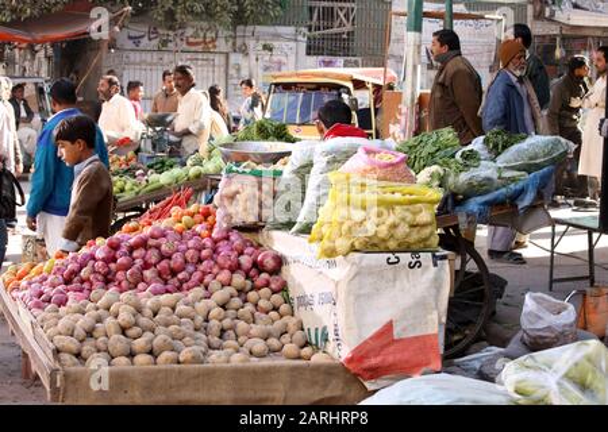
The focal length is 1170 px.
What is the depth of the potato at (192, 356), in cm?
559.8
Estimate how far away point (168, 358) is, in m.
5.582
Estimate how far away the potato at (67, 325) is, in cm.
572.3
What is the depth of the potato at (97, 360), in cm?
549.6
